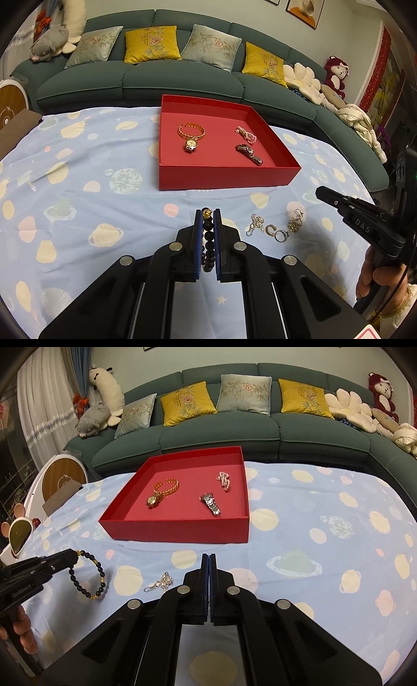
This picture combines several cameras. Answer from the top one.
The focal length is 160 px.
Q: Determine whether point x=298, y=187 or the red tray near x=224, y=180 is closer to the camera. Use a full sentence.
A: Of point x=298, y=187 and the red tray near x=224, y=180, the lower depth value goes to the red tray near x=224, y=180.
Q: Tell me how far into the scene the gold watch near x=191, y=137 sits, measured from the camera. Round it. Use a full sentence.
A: Measured from the camera, the gold watch near x=191, y=137 is 0.31 m away.
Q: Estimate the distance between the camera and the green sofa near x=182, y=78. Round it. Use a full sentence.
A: Along the camera's viewing axis, the green sofa near x=182, y=78 is 0.76 m out.
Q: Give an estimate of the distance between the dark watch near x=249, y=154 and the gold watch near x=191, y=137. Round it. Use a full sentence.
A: The segment joining the dark watch near x=249, y=154 and the gold watch near x=191, y=137 has a length of 0.12 m.
